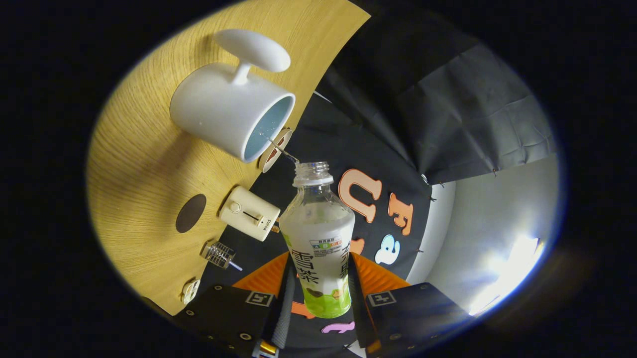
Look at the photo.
Q1. I want to know how far the spot at column 343, row 117 is from the camera.
A1. 960 mm

Q2. Q: distance between the spot at column 412, row 128 and the spot at column 445, row 236?
A2. 2404 mm

Q3. The spot at column 411, row 116 or the spot at column 445, row 236, farther from camera?
A3. The spot at column 445, row 236

Q4. Which one is closer to the lens, the spot at column 402, row 194 or the spot at column 382, row 225, in this image?
A4. The spot at column 382, row 225

Q5. Say the depth of the spot at column 412, row 128.
A5. 819 mm

Q6. What depth does the camera see the spot at column 313, row 213 at?
A6. 98 mm

